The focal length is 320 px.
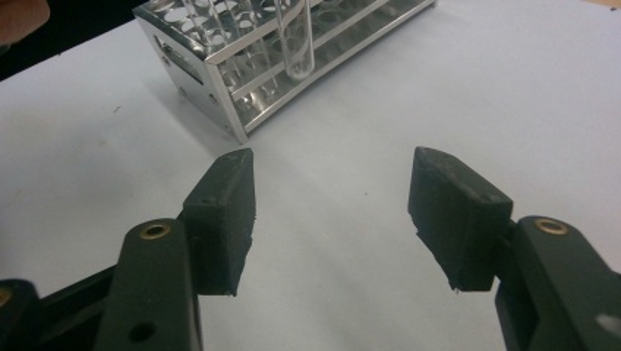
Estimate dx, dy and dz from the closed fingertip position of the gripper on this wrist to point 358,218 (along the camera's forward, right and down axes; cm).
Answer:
(7.6, 2.0, 1.9)

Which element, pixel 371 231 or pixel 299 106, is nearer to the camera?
pixel 371 231

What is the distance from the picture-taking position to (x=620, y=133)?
7.80 inches

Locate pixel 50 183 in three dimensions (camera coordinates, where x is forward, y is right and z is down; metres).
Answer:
(0.235, -0.193, 0.006)

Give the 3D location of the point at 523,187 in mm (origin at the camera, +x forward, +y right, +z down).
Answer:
(185, 125, 7)

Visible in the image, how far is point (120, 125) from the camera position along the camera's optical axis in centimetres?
26.6

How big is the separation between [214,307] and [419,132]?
170mm

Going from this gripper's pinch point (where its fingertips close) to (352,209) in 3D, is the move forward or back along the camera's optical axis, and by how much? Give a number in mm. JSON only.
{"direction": "forward", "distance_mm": 79}

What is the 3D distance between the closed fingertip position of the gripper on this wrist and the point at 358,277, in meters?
0.075

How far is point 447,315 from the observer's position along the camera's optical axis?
0.151 metres

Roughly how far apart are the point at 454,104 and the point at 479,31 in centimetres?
10.0

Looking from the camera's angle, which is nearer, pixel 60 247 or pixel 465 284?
pixel 465 284

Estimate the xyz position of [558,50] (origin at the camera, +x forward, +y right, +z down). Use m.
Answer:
(0.251, 0.198, -0.099)

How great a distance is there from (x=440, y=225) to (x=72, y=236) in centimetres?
22.5

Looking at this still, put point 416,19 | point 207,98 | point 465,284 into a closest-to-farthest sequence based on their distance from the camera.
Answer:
point 465,284 < point 207,98 < point 416,19

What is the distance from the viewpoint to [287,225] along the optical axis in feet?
0.627

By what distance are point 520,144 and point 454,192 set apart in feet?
0.526

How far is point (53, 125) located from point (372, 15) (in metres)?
0.293

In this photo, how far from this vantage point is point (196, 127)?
0.252m

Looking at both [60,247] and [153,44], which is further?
[153,44]

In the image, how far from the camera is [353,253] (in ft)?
0.576

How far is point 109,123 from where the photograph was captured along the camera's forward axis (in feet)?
0.880

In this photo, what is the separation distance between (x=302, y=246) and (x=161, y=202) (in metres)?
0.102

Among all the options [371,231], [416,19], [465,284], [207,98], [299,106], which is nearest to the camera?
[465,284]

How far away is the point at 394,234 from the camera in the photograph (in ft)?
0.587

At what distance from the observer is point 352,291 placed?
6.45 inches

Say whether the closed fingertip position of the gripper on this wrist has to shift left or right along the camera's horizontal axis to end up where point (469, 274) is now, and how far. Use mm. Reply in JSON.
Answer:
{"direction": "right", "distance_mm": 31}
